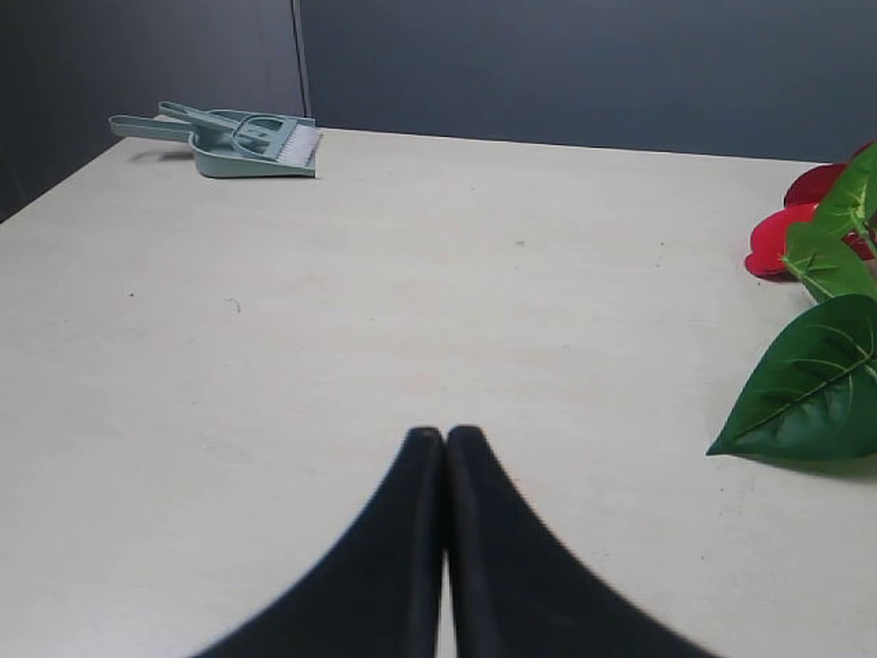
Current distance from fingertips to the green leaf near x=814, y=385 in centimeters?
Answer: 28 centimeters.
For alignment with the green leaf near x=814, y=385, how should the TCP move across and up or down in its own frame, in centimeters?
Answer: Right by 18 centimeters; down by 9 centimeters.
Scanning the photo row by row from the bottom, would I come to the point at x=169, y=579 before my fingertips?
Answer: Yes.
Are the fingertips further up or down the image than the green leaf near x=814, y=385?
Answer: Down.
